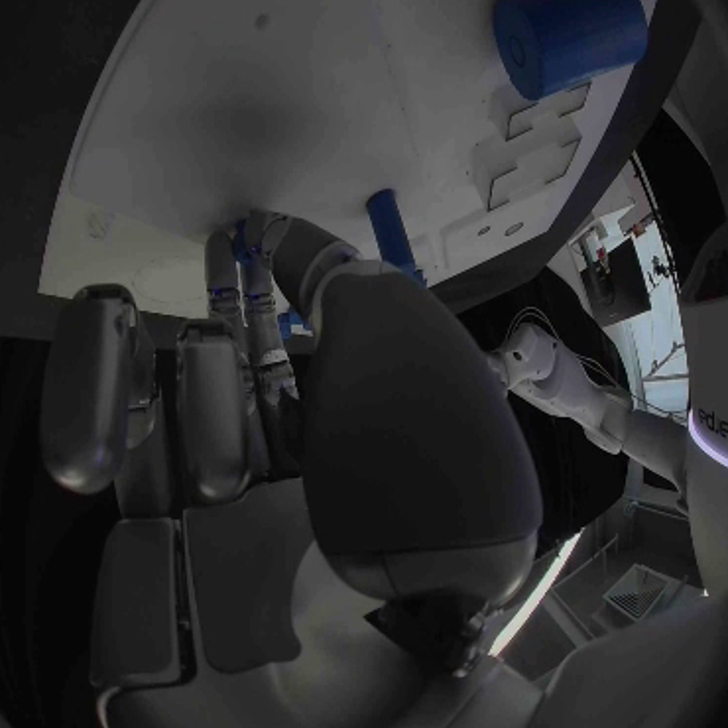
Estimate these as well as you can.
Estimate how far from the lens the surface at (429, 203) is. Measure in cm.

Approximately 17 cm

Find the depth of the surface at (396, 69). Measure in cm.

Approximately 8 cm

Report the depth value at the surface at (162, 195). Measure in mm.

Approximately 70 mm

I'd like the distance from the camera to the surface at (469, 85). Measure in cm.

Approximately 9 cm

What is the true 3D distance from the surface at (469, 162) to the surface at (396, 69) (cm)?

Approximately 9 cm

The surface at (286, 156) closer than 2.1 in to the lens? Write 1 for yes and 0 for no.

0

